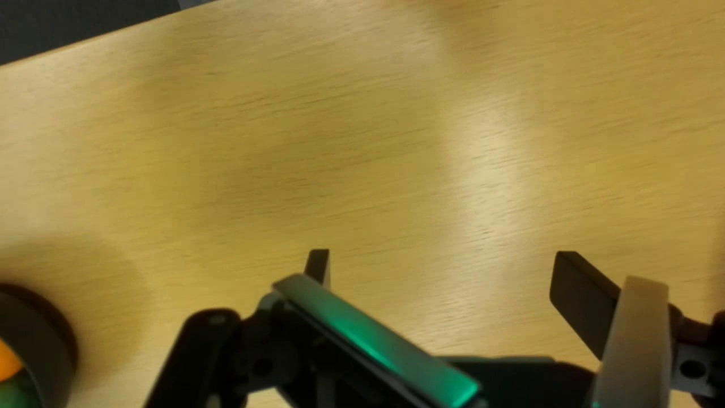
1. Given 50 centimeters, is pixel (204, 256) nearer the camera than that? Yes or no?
Yes
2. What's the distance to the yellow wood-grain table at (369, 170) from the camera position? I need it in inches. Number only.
12.7
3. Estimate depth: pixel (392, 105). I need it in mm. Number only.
308
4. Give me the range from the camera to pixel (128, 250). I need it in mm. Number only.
351
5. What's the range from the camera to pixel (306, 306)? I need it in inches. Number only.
4.3
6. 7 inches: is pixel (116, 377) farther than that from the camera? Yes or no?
Yes
